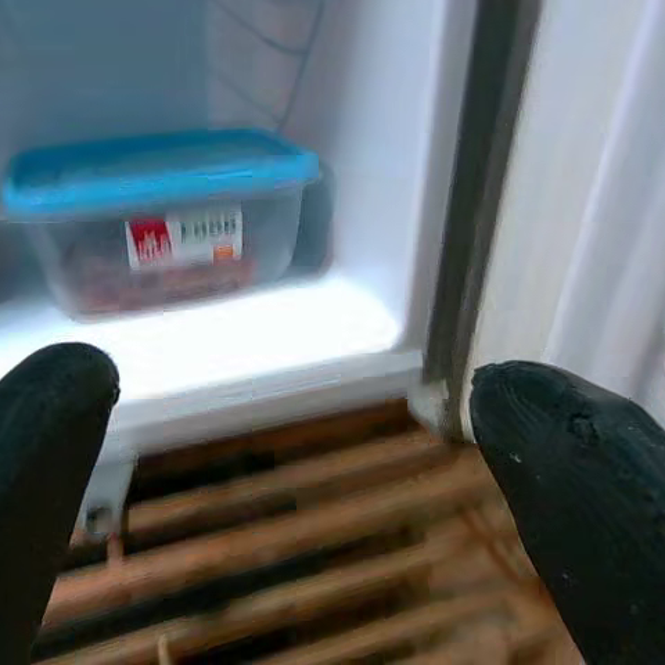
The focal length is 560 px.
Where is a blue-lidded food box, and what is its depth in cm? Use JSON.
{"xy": [164, 218], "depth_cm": 29.9}
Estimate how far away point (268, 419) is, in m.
0.284
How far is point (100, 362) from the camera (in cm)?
9.5
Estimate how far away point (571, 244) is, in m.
0.201
